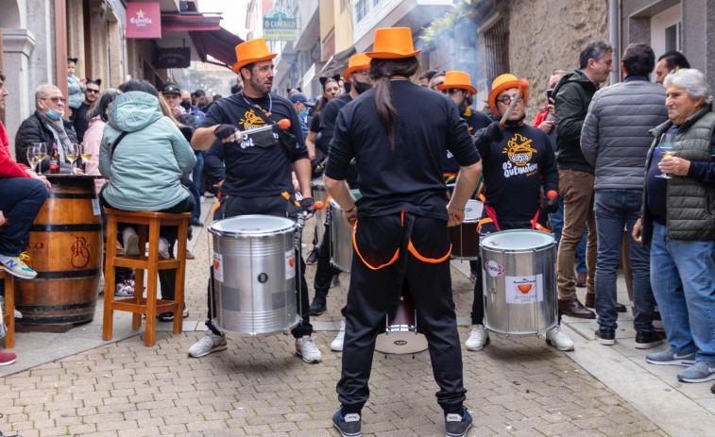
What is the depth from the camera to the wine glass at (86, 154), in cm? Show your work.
Edges: (86, 141), (86, 164)
Actual span across the view ~ 19.8 cm
Span in pixels = 164 - 141 = 23 px
Focal length ~ 790 px
Distance from the camera = focal length * actual span / span in pixels = 790 * 19.8 / 23 = 680.1 cm
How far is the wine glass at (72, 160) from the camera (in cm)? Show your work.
Edges: (72, 143), (72, 173)
Actual span across the view ~ 26.1 cm
Span in pixels = 173 - 143 = 30 px
Distance from the camera = focal length * actual span / span in pixels = 790 * 26.1 / 30 = 687.3 cm
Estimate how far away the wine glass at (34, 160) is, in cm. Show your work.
Edges: (35, 144), (31, 170)
Actual span across the view ~ 19.2 cm
Span in pixels = sqrt((35 - 31)**2 + (170 - 144)**2) = 26 px
Distance from the camera = focal length * actual span / span in pixels = 790 * 19.2 / 26 = 583.4 cm
